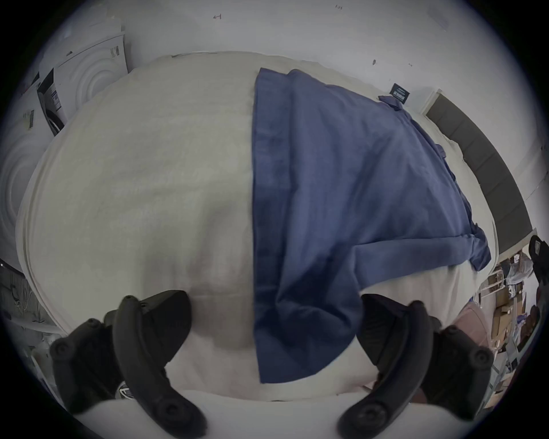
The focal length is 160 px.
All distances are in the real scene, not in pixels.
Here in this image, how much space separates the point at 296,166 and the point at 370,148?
0.456ft

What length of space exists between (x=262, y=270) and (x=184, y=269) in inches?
2.11

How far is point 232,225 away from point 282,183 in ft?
0.181

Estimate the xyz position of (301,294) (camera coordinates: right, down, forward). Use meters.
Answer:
(0.017, 0.048, 0.097)

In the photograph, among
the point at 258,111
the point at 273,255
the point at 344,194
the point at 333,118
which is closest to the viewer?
the point at 273,255

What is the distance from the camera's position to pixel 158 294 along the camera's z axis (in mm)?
66

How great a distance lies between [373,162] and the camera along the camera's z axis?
0.576 feet

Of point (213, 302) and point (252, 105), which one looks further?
point (252, 105)

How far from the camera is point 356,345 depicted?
9.2cm

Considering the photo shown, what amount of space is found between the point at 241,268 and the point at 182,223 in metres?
0.056

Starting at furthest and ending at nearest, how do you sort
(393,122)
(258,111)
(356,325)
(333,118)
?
(393,122) > (333,118) > (258,111) > (356,325)

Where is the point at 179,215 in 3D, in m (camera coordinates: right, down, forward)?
(-0.073, -0.004, 0.111)

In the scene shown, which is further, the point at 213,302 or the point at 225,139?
the point at 225,139

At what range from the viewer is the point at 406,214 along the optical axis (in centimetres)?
14.5

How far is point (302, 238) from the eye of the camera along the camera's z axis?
0.114 meters

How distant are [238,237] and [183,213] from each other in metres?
0.047

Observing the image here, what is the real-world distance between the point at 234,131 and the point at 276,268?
0.491 feet

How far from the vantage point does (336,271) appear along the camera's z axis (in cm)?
9.9

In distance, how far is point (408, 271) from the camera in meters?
0.120

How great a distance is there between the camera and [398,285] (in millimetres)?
116

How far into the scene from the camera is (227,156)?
0.468 ft

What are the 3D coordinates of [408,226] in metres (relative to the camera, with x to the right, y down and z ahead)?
(0.148, 0.007, 0.140)
